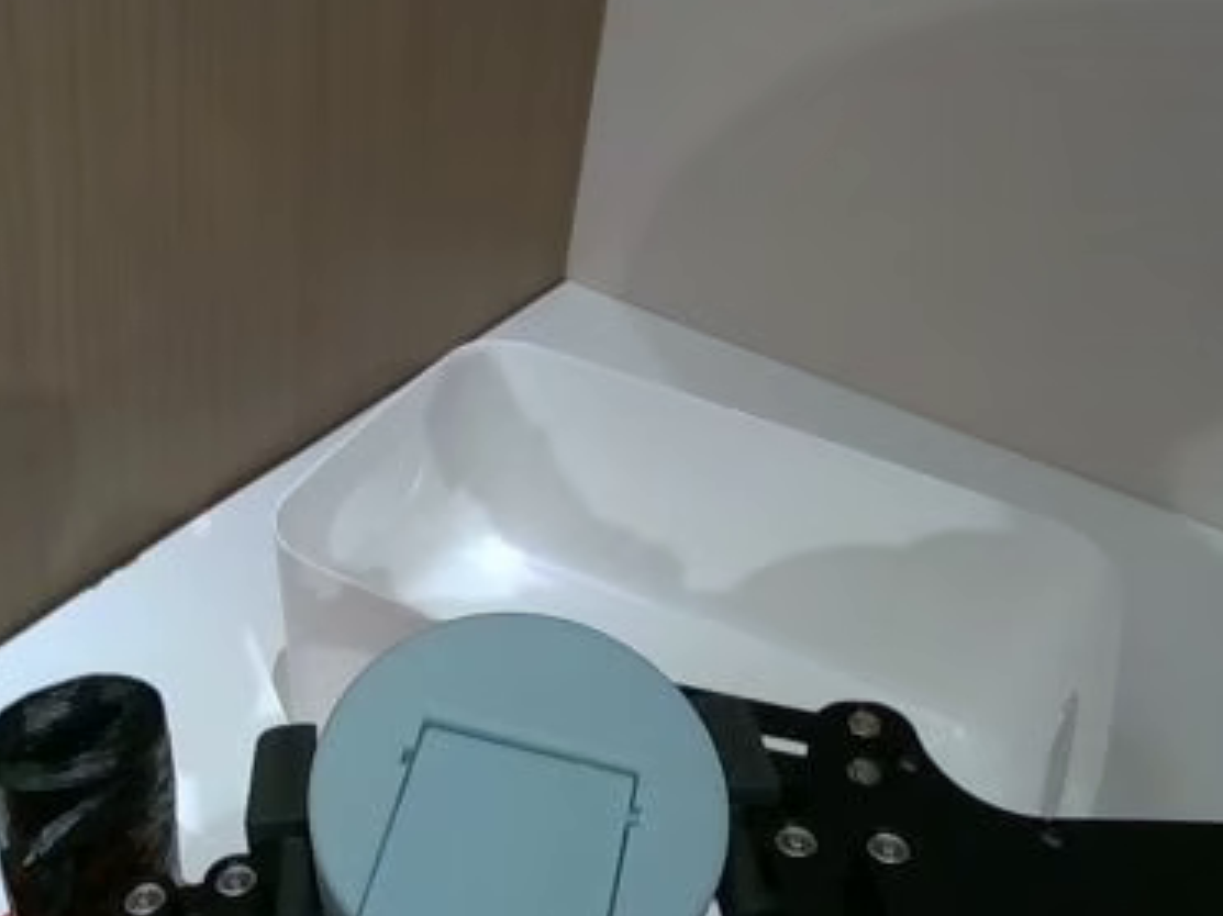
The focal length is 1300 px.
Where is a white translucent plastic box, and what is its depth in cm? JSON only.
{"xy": [782, 568], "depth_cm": 60.2}
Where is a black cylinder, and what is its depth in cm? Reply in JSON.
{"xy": [77, 752], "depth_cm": 32.6}
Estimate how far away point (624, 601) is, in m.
0.640
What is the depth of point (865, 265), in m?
0.812
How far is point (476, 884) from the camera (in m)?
0.153
